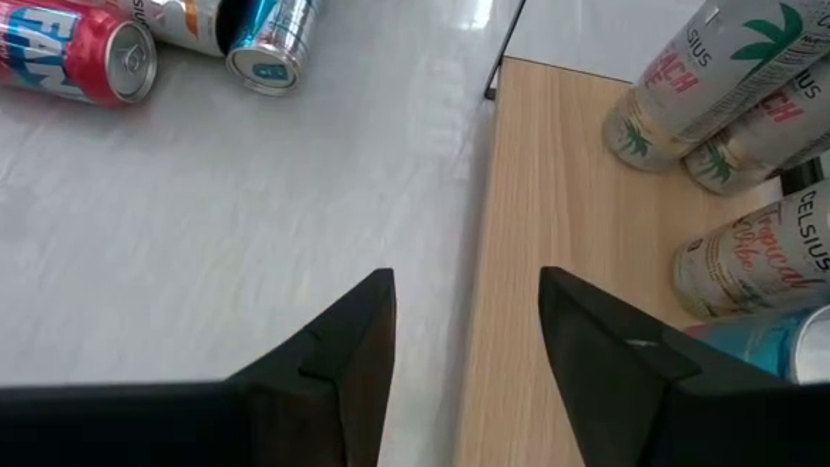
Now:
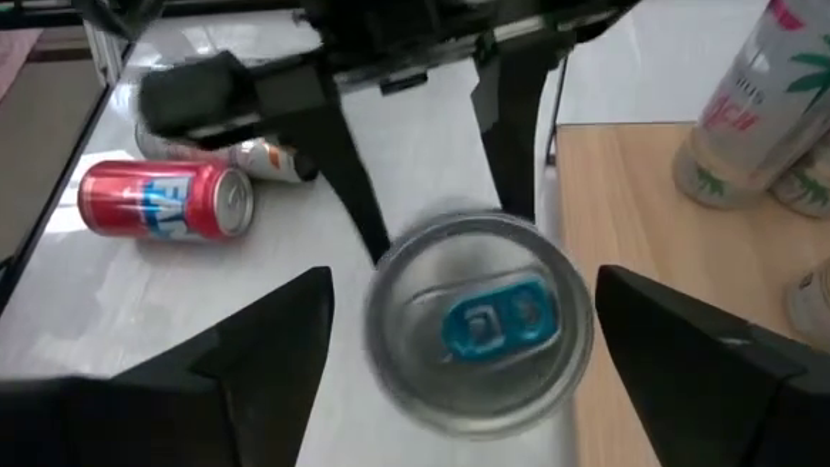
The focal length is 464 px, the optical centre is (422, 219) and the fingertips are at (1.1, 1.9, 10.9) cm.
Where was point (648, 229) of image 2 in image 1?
[569, 177]
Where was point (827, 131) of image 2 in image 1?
[750, 109]
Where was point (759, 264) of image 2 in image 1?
[658, 225]
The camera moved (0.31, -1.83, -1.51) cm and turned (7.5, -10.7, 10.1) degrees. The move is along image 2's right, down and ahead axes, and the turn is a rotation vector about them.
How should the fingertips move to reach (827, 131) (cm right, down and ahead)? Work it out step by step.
Same point in image 1: (750, 109)
Lens distortion: small
Without the rotation = (750, 109) rotated by (-7.5, 10.7, -10.1) degrees = (862, 88)
Parallax in y = 88 - 131 = -43 px
Pixels from centre = 88 - 219 = -131 px
Depth = (focal length * move down - pixels from centre * move ahead) / parallax = (464 * (-1.83) - (-131) * (-1.51)) / (-43) = (-849.12 - 197.81) / (-43) = -1046.93 / (-43) = 24.3 cm
Right of the camera ≈ 21.5 cm
Down from the camera ≈ -4.7 cm
Offset = (right, down, depth) - fingertips = (21.5, -4.7, 24.3) - (1.1, 1.9, 10.9) = (20.4, -6.6, 13.4) cm
Is that point where the fingertips would close? no
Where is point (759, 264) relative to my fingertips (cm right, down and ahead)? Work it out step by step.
Same point in image 1: (658, 225)
Lens distortion: small
Without the rotation = (658, 225) rotated by (-7.5, 10.7, -10.1) degrees = (784, 235)
Parallax in y = 235 - 264 = -29 px
Pixels from centre = 235 - 219 = 16 px
Depth = (focal length * move down - pixels from centre * move ahead) / parallax = (464 * (-1.83) - 16 * (-1.51)) / (-29) = (-849.12 - (-24.16)) / (-29) = -824.96 / (-29) = 28.4 cm
Right of the camera ≈ 20.9 cm
Down from the camera ≈ 2.8 cm
Offset = (right, down, depth) - fingertips = (20.9, 2.8, 28.4) - (1.1, 1.9, 10.9) = (19.8, 0.9, 17.5) cm
Is that point where the fingertips would close? no
